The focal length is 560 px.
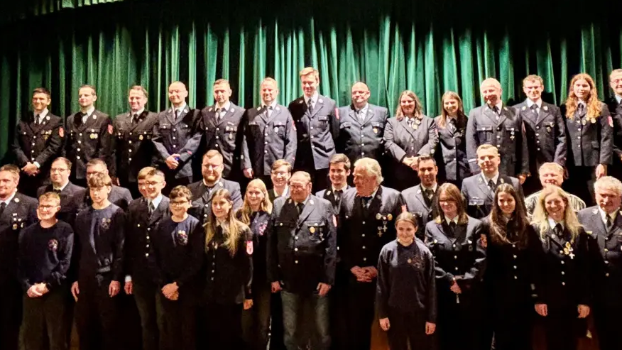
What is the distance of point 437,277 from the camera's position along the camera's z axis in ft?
12.7

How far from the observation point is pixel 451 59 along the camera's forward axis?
6.00m

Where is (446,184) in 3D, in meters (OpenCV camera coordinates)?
(0.92, 0.07, 3.86)

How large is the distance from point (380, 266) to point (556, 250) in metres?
1.18

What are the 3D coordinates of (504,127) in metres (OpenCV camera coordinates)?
(1.72, -0.42, 5.04)

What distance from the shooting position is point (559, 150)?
500 cm

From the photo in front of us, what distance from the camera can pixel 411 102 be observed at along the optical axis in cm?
519

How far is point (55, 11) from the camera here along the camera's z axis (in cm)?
573

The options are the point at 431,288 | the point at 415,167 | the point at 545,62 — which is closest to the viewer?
the point at 431,288

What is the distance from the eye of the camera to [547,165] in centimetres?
430

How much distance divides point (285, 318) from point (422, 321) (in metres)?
1.02

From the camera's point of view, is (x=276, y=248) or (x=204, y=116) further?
(x=204, y=116)

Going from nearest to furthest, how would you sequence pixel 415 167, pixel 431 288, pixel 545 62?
pixel 431 288
pixel 415 167
pixel 545 62

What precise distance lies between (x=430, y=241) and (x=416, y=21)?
120 inches

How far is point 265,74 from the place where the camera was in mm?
6222

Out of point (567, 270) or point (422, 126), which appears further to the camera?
point (422, 126)

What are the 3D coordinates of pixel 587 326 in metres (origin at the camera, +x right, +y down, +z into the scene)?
(2.13, 1.17, 4.40)

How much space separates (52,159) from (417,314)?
3890mm

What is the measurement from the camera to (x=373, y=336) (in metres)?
4.70

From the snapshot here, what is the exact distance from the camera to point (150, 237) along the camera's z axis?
13.8 feet

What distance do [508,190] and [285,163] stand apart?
1663mm

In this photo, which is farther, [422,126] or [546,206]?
[422,126]

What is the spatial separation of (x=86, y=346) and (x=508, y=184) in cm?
337
